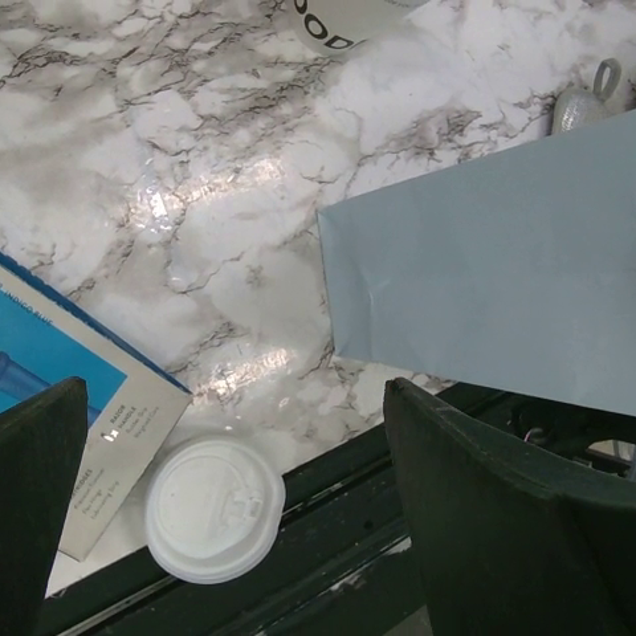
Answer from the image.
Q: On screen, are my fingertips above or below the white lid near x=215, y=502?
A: Above.
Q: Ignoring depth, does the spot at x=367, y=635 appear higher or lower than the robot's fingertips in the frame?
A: Lower.
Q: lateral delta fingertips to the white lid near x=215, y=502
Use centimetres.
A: Left: 2 cm.
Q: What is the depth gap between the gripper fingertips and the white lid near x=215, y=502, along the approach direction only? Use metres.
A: 0.05 m.
